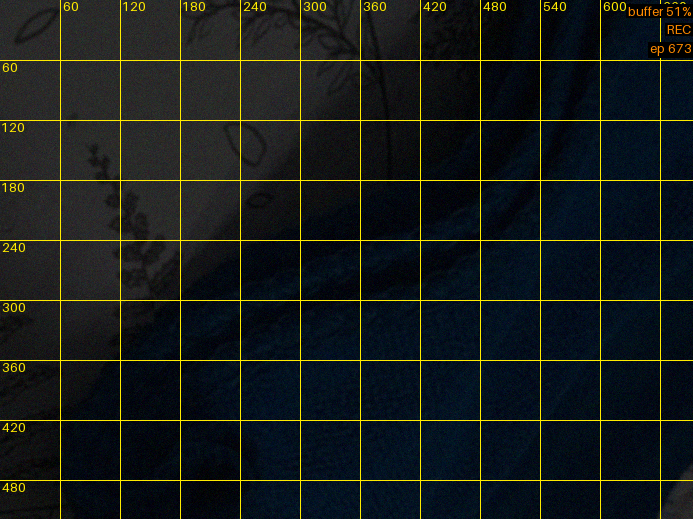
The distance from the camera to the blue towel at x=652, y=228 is 19 cm.
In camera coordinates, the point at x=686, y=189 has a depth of 19 cm.
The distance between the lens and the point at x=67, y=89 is 11 cm.
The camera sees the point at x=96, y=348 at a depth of 13 cm.
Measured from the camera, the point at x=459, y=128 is 16 cm away.
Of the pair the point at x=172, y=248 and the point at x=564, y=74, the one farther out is the point at x=564, y=74.
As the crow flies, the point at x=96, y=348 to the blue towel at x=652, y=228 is 10 cm.
